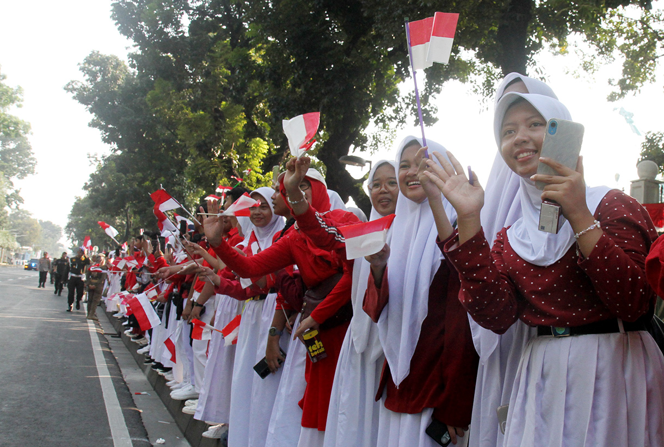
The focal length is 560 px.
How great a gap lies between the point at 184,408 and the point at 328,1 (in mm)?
7889

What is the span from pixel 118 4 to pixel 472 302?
23.1 m

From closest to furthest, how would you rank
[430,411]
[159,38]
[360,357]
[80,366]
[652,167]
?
1. [430,411]
2. [360,357]
3. [80,366]
4. [652,167]
5. [159,38]

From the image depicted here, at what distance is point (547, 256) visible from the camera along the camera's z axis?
6.06 ft

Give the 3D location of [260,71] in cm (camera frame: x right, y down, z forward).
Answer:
(-156, -333, 1238)

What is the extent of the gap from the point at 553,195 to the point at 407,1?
7.83 metres

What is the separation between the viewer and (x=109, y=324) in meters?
15.8

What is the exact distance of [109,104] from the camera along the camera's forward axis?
26953 millimetres

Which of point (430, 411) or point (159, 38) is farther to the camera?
point (159, 38)

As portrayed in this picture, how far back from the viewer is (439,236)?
6.55ft

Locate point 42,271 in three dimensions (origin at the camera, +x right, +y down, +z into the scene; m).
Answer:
(-16.99, 2.81, 33.09)

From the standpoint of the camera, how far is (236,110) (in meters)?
14.9

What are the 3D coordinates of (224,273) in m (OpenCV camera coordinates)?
(-1.01, 0.47, 5.30)

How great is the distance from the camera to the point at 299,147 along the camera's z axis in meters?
2.73

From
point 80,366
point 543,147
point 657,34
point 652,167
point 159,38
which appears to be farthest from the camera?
point 159,38

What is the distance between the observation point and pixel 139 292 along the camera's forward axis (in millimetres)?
12273

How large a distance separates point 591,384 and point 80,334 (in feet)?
41.0

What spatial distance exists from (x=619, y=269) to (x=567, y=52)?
43.4 ft

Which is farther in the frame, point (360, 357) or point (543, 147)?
point (360, 357)

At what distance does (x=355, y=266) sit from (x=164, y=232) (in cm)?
467

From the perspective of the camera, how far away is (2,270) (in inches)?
2216

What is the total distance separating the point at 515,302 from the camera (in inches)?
76.3

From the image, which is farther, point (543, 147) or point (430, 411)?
point (430, 411)
